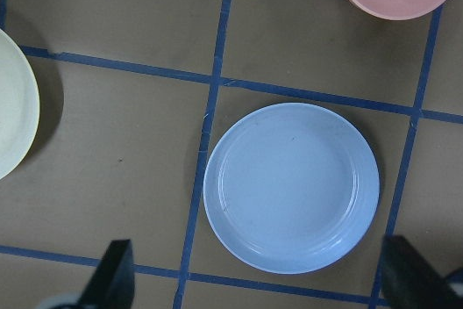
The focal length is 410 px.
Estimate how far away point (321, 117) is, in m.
0.463
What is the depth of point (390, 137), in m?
0.482
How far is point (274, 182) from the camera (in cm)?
48.2
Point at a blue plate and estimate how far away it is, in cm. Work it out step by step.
Location: (291, 181)
Edge pixels: (229, 250), (353, 126)
Size in the image = sqrt((353 - 229)^2 + (250 - 126)^2) = 175 px
True size ≈ 20.4 cm
Depth = focal length * true size / size in the image = 410 * 20.4 / 175 = 47.8 cm
